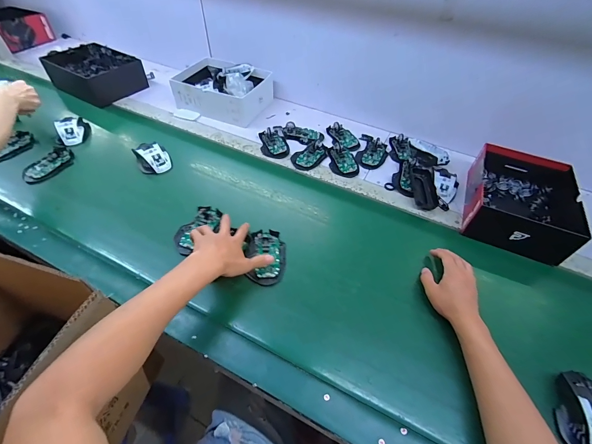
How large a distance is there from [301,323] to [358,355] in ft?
0.33

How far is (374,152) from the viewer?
779mm

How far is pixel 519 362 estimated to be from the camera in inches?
18.08

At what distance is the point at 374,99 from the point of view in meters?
1.12

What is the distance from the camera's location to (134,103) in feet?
3.02

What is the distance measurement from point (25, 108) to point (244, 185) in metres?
0.57

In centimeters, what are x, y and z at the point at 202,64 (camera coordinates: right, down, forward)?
(-29.3, -49.6, 94.6)

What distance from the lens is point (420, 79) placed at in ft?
3.05

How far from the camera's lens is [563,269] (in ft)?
1.86

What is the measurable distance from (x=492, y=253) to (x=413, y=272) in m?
0.18

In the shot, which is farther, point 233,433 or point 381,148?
point 381,148

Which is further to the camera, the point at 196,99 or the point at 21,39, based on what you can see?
the point at 21,39

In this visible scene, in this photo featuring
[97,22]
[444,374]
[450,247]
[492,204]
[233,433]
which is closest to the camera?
[444,374]

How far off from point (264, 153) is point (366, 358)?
1.768 ft

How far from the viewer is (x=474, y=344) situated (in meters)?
0.43

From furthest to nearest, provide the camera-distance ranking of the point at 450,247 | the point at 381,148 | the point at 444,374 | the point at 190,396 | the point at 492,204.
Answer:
the point at 190,396 → the point at 381,148 → the point at 492,204 → the point at 450,247 → the point at 444,374

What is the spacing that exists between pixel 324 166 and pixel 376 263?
0.985 ft

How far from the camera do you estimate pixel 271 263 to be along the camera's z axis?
53.8 centimetres

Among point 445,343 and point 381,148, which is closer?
point 445,343

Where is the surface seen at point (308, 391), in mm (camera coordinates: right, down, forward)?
(18, 243, 426)

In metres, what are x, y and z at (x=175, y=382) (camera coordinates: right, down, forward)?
(-0.418, 0.555, 1.037)

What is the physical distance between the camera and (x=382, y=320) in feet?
1.65

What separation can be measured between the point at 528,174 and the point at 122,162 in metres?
0.97
